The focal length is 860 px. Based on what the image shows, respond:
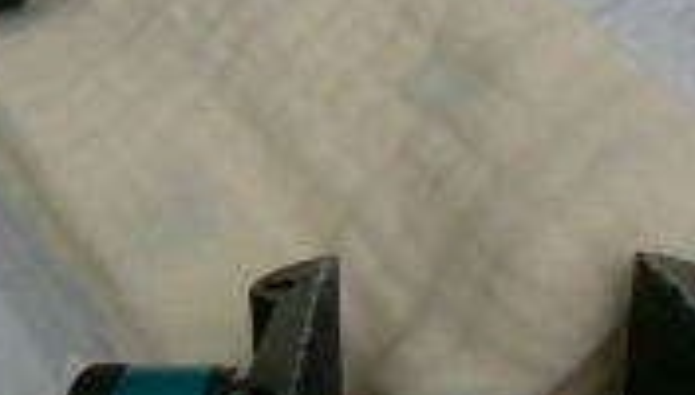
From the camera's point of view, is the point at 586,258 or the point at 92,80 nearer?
the point at 586,258

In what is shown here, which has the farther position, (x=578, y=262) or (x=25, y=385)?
(x=25, y=385)

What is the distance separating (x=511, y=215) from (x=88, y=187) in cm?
5.9

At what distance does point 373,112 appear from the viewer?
12.1cm

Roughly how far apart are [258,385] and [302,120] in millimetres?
59

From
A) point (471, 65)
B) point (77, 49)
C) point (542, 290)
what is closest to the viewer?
point (542, 290)

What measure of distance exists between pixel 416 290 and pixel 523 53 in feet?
0.131

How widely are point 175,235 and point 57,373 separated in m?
0.027

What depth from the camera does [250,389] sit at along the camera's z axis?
0.227 feet

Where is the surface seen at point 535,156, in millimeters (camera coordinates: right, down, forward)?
(23, -5, 106)

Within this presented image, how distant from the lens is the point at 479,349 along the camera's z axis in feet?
0.306

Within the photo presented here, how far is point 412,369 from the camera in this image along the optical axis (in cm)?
9.4

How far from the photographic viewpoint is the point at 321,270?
91 millimetres

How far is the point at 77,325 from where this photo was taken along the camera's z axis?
4.73 inches

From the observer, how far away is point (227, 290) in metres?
0.106

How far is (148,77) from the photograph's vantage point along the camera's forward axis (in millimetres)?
138

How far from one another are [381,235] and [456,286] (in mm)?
12

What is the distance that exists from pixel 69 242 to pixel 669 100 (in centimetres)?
8.2

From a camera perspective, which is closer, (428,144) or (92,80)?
(428,144)

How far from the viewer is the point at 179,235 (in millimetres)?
113

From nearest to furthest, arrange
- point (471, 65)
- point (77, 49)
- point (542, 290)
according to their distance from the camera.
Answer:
point (542, 290) < point (471, 65) < point (77, 49)

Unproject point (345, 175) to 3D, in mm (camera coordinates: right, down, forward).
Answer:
(0, -3, 114)

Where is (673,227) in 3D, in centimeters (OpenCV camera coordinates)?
(3.8, 0.3, 9.8)
